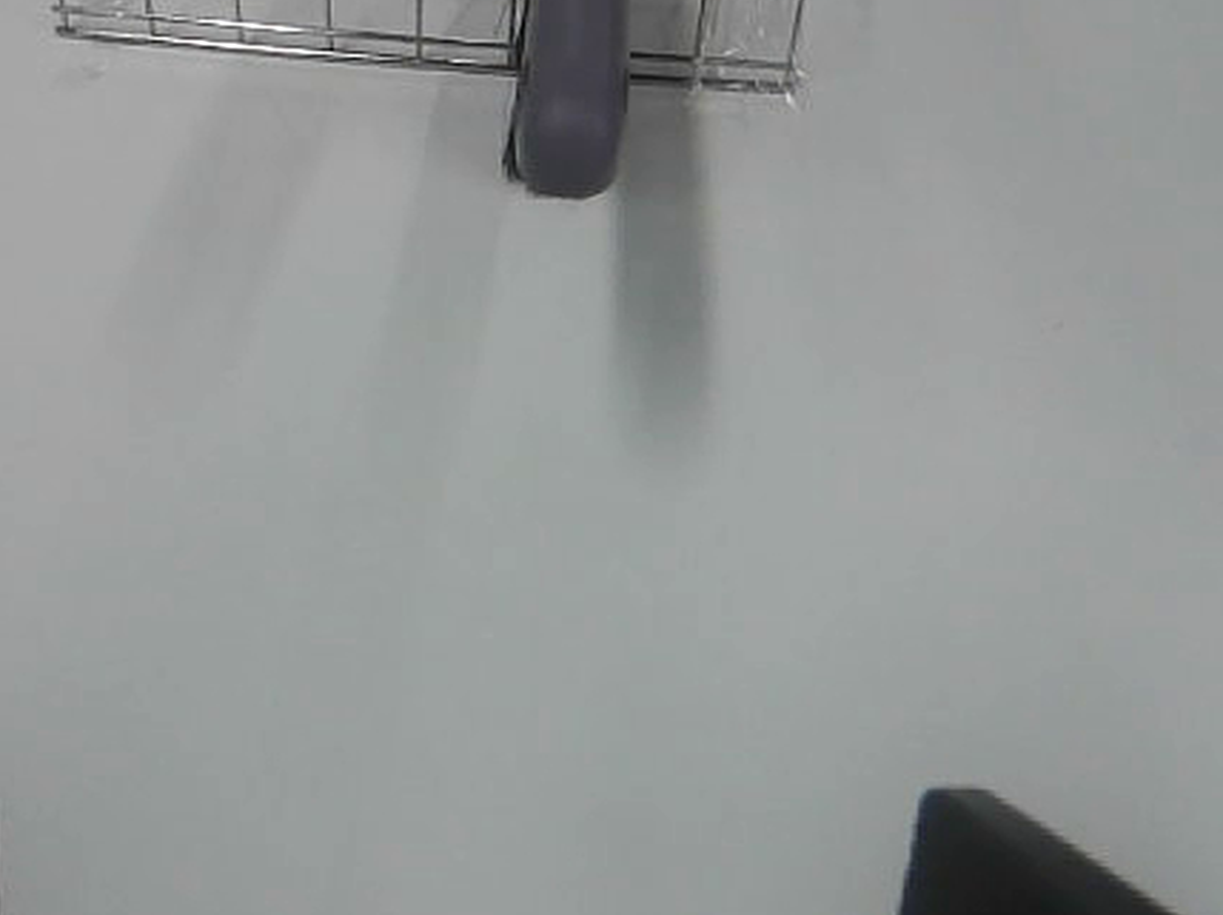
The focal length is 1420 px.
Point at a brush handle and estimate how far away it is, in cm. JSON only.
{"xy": [568, 32], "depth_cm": 37.1}
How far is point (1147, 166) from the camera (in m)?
0.538
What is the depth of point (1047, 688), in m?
0.400
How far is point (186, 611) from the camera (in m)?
0.414
